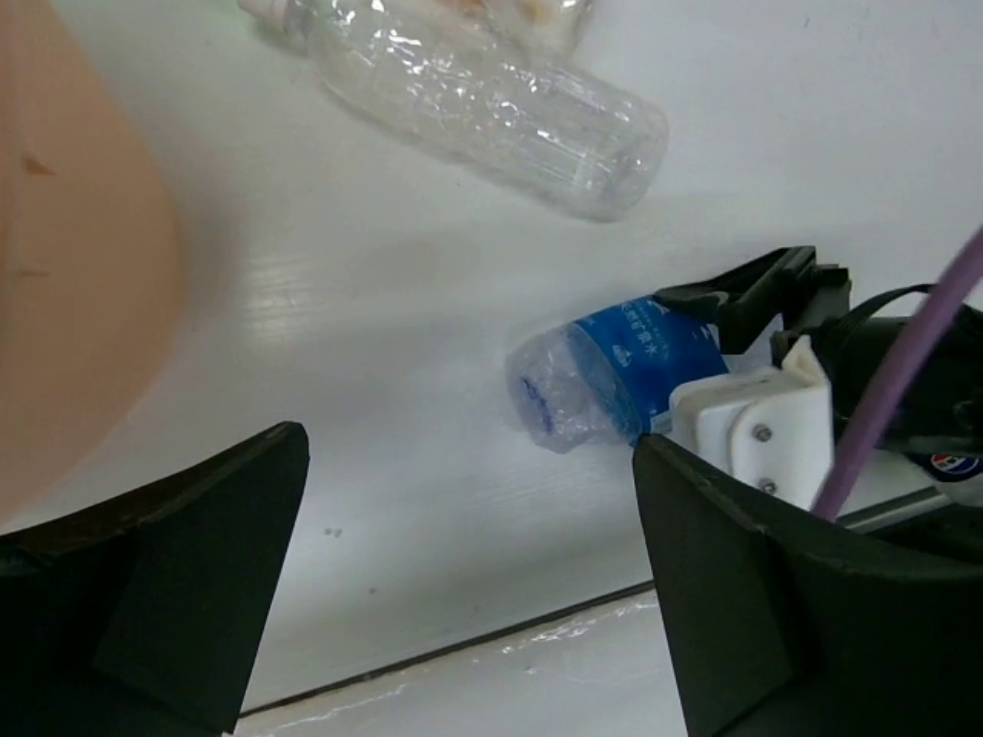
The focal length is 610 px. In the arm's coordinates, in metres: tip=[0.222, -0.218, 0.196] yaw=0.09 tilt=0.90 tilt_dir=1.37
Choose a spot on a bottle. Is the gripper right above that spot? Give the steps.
Bottle: pixel (541, 123)
Spot straight below the gripper: (364, 393)
Error right in the picture ≈ 0.100 m
Error up in the picture ≈ 0.155 m
Picture right, in the arm's axes = (cos(yaw), sin(yaw)) = (cos(0.09), sin(0.09)) = (0.996, 0.090)
Picture up, in the arm's axes = (-sin(yaw), cos(yaw)) = (-0.090, 0.996)
Move = error right * picture right + error up * picture up = 0.100 * (0.996, 0.090) + 0.155 * (-0.090, 0.996) = (0.086, 0.163) m
Goal = tip + move = (0.222, -0.218) + (0.086, 0.163) = (0.308, -0.055) m
Distance to move = sqrt(0.086^2 + 0.163^2) = 0.184 m
Lined up (within 0.02 m)? 0.184 >= 0.02, so no
